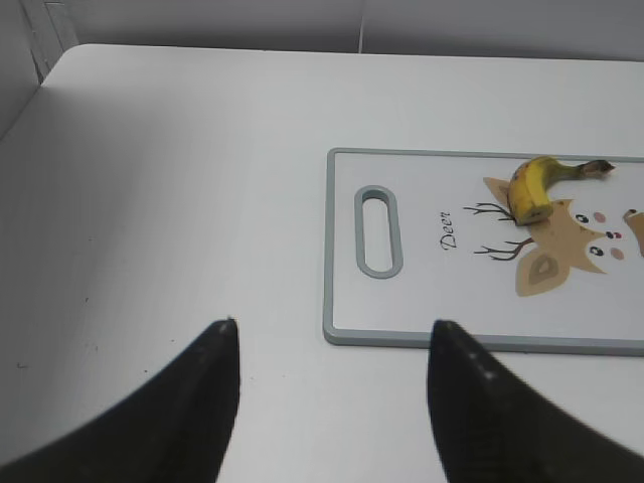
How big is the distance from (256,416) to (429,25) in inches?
22.60

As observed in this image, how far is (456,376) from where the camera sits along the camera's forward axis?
98mm

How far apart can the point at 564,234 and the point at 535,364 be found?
139 mm

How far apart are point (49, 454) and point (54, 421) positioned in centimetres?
33.0

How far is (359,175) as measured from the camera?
0.504 m

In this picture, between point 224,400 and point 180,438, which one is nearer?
point 180,438

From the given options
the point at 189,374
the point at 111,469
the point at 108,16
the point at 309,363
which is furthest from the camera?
the point at 108,16

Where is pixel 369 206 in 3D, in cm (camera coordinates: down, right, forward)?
(-1.9, 4.4, 48.0)

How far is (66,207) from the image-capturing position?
475 millimetres

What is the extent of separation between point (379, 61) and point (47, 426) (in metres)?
0.544

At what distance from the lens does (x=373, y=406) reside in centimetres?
35.1

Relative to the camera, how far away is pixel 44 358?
37.3 centimetres

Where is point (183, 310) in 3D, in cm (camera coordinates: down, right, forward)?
(6.9, -11.5, 40.1)

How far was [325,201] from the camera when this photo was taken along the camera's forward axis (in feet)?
1.589

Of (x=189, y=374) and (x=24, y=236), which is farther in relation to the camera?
(x=24, y=236)

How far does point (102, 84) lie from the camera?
616mm

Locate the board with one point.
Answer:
(486,340)

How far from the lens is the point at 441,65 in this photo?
653 mm
